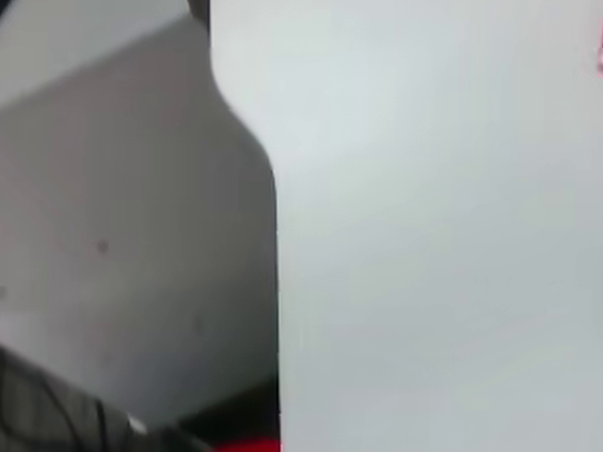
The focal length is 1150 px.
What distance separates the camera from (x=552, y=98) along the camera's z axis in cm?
35.0

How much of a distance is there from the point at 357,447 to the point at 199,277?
0.62 m

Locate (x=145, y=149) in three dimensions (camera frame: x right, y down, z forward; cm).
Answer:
(-10.7, -5.2, 80.0)

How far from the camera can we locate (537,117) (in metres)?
0.35

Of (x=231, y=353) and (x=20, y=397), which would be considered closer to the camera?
(x=231, y=353)

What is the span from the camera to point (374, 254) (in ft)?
1.16

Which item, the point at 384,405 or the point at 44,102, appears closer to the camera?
the point at 384,405

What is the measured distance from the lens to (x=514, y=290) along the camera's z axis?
329 mm

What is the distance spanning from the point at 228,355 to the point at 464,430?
740mm

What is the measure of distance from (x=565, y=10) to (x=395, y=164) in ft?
0.23

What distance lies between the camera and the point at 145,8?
72.9 cm

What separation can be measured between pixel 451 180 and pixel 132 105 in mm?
443

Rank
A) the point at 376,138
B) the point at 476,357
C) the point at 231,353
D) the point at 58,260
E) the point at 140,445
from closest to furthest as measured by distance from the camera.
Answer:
the point at 476,357 → the point at 376,138 → the point at 58,260 → the point at 231,353 → the point at 140,445

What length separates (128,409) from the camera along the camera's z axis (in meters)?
1.08

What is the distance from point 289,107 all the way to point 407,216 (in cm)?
6.4

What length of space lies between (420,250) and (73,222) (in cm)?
53.4

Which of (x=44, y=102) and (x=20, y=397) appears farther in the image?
(x=20, y=397)

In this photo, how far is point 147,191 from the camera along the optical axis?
836 mm

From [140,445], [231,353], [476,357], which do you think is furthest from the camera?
[140,445]

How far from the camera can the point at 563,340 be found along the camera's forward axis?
0.32 m

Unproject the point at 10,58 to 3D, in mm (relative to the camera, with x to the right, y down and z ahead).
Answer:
(-186, -107, 755)

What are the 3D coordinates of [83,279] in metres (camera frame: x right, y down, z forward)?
(-0.169, 0.042, 0.899)

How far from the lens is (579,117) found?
0.34 meters
